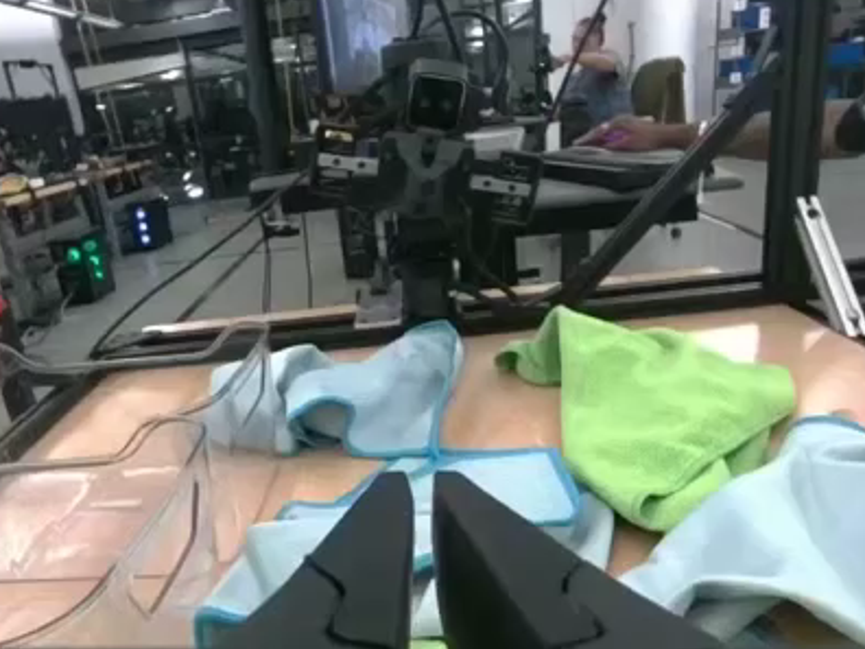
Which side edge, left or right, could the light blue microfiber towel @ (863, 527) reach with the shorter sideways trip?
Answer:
right
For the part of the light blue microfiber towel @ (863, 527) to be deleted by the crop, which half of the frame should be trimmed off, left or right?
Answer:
right
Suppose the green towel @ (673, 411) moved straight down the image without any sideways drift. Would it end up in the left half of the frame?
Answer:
no
